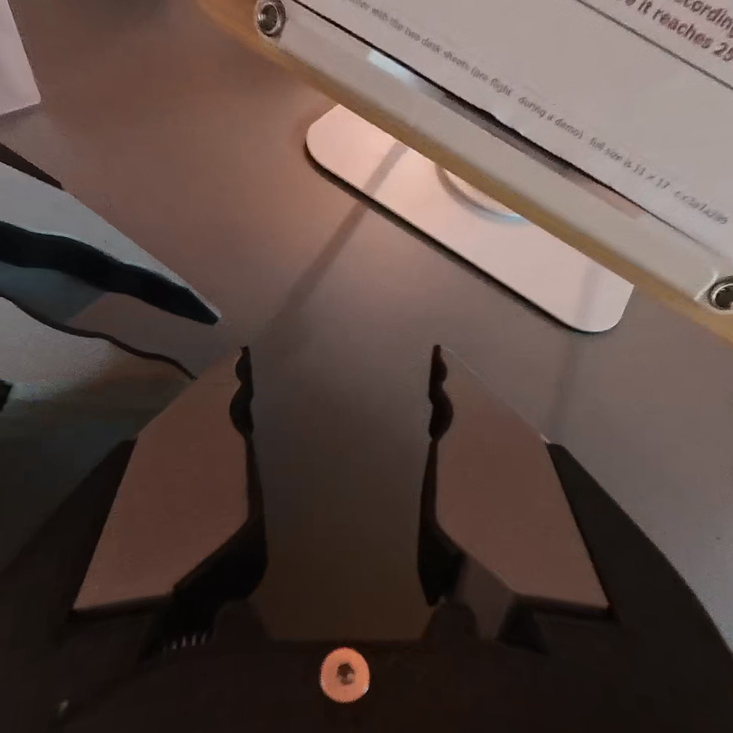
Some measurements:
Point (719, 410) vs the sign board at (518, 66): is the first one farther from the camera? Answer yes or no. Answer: Yes
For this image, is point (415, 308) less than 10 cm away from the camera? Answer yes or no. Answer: No
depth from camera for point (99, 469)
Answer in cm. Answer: 8.0 cm
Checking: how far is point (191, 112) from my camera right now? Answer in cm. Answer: 26.2 cm
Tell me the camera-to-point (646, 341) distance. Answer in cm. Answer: 26.3 cm
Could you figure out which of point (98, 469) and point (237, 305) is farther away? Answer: Point (237, 305)
